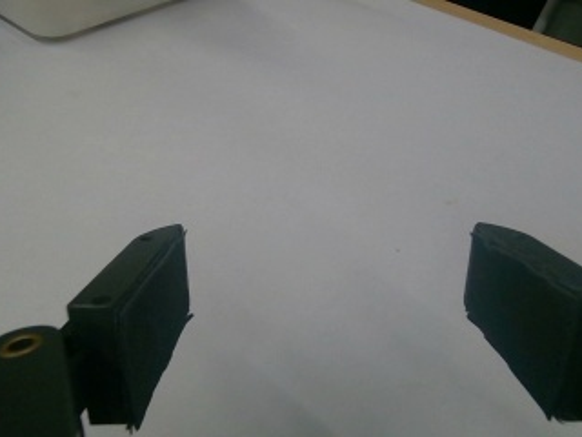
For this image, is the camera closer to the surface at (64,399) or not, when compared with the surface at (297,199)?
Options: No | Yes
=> Yes
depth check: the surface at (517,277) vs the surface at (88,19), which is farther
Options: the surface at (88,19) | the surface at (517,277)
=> the surface at (88,19)
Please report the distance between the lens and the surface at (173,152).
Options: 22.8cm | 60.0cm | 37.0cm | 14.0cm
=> 22.8cm
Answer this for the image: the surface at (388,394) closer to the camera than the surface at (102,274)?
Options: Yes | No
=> No
